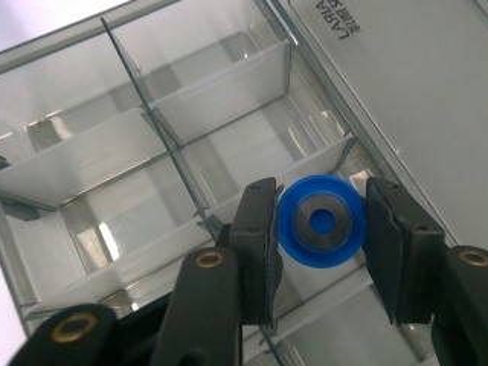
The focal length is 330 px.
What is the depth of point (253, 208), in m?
0.078
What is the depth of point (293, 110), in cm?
17.3
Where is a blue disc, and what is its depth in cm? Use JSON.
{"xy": [321, 194], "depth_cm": 8.7}
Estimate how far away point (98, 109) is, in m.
0.169
